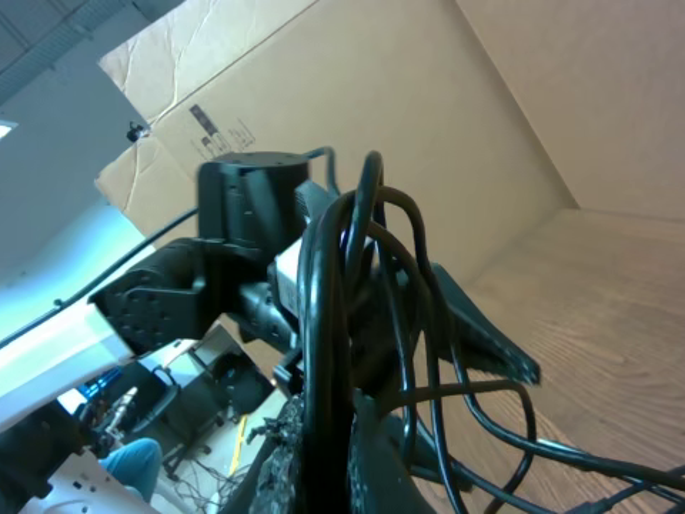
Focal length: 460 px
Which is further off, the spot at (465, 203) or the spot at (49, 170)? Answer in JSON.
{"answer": "spot at (49, 170)"}
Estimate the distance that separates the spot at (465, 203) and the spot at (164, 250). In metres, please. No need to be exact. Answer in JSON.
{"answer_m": 0.79}
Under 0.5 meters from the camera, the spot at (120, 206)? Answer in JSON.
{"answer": false}
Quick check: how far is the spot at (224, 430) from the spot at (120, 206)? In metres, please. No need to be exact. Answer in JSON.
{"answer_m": 2.99}
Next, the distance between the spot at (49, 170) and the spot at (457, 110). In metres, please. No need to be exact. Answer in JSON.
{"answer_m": 3.36}
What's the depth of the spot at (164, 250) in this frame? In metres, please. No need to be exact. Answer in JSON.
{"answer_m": 0.33}
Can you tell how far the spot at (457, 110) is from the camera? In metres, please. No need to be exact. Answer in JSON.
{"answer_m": 0.97}
